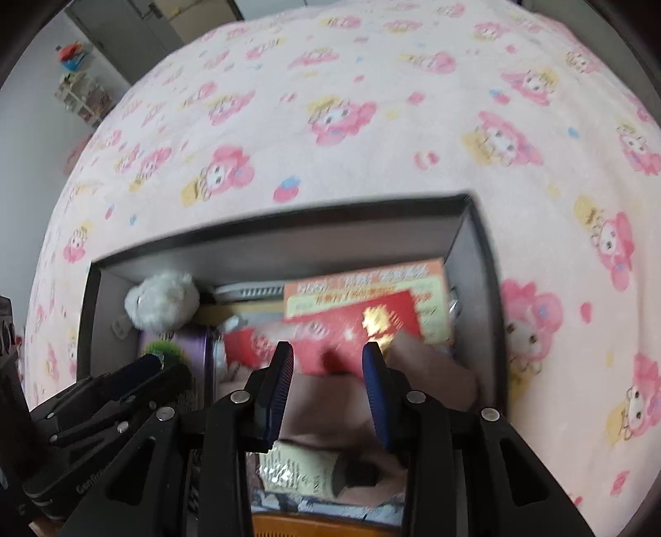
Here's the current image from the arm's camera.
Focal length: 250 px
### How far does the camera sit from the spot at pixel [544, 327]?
Approx. 13.9 centimetres

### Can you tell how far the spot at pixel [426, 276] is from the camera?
Approx. 14.7 centimetres

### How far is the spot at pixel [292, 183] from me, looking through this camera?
Approx. 23.5 centimetres

